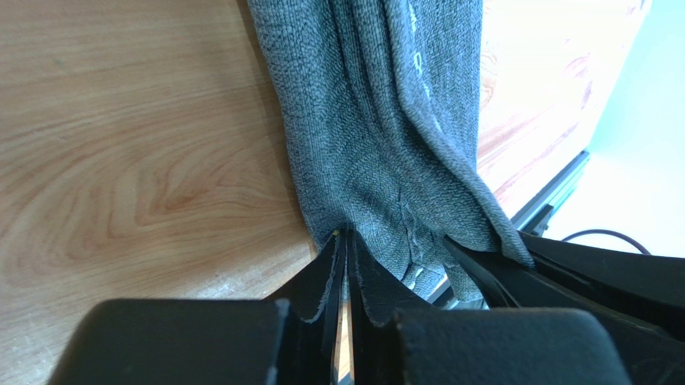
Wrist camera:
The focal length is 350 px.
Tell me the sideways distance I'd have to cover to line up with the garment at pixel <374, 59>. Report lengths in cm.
0.9cm to the right
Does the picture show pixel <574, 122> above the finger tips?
yes
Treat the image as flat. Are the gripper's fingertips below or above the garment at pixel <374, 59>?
below
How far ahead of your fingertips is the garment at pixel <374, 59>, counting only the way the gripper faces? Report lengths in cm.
2.3cm
